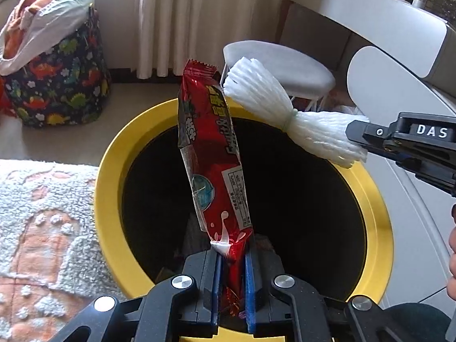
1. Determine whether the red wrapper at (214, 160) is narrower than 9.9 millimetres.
No
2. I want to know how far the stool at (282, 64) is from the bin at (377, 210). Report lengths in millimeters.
553 millimetres
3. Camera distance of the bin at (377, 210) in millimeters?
215 millimetres
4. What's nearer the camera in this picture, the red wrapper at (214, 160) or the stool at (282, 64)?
The red wrapper
